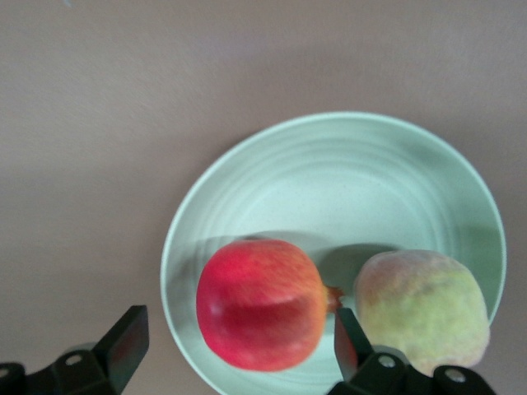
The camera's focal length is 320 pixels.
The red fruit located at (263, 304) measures 8 centimeters across.
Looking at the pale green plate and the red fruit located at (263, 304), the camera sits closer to the red fruit.
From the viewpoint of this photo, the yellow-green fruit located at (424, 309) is 15 centimeters away.
